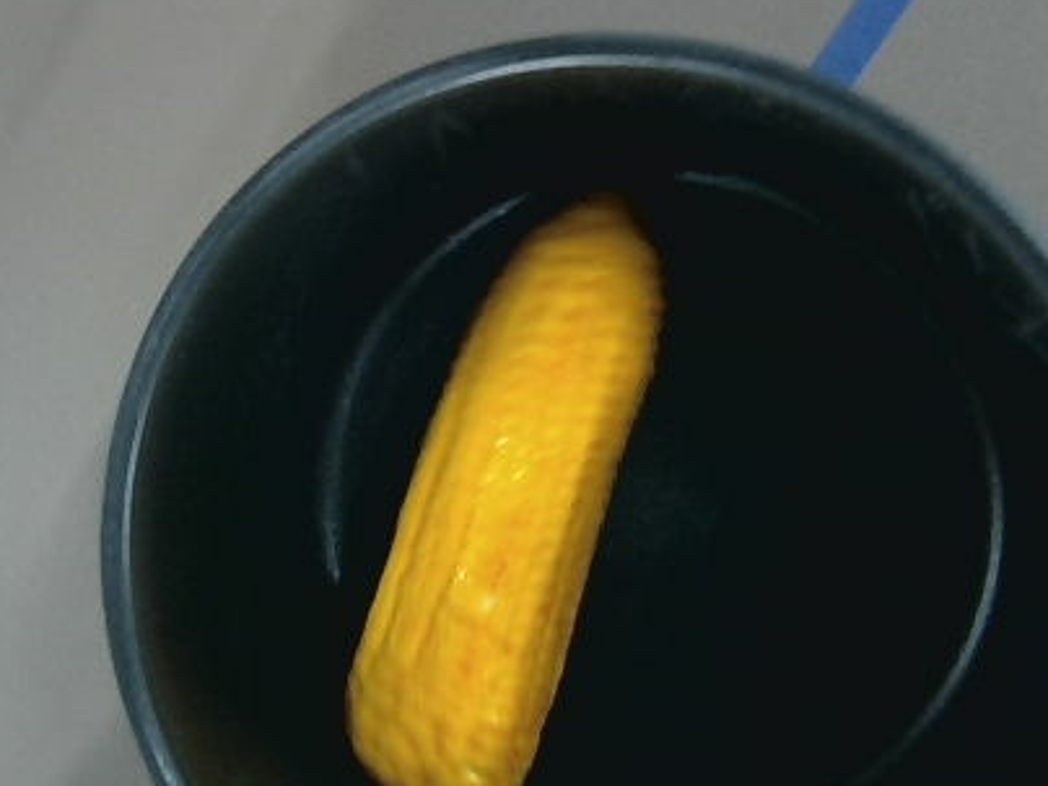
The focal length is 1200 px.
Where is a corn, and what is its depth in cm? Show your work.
Pixel: (457, 667)
Edges: (413, 475), (597, 531)
Apparent size = sqrt((597 - 413)**2 + (531 - 475)**2) = 192 px
Actual size ~ 4.0 cm
Distance = focal length * actual size / apparent size = 1200 * 4.0 / 192 = 25.0 cm
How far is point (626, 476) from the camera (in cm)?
27.6
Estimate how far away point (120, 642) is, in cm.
21.7
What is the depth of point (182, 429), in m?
0.23
